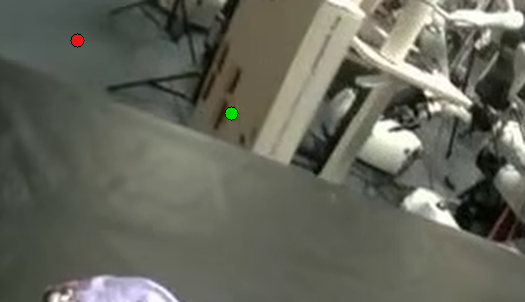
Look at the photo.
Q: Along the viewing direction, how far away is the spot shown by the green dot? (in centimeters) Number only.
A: 165
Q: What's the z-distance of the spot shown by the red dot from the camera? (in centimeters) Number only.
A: 275
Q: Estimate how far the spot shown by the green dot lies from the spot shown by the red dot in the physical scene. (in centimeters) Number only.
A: 143
